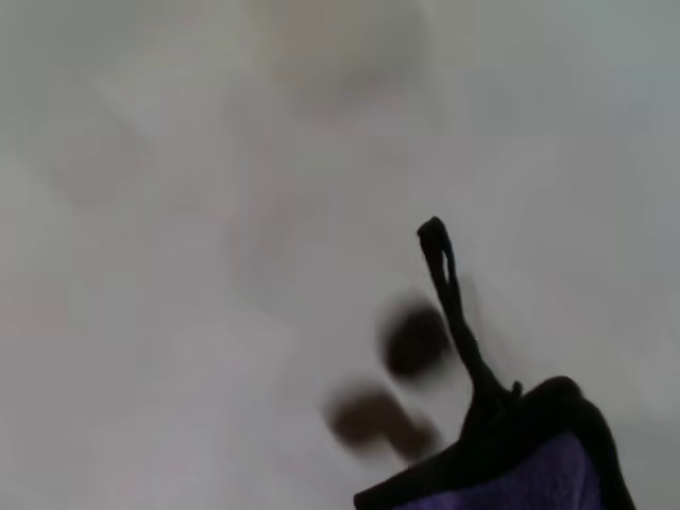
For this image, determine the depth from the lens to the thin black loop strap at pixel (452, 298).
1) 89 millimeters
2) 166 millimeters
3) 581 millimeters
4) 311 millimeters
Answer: 4
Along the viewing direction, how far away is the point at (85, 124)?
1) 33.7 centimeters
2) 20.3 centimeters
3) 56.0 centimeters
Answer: 1
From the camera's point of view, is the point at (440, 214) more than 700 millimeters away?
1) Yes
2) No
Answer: 2
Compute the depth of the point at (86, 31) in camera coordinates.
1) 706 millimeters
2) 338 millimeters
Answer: 2
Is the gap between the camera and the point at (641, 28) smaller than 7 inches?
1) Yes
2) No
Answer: 2
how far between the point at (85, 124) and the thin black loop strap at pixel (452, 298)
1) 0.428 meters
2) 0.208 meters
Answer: 2
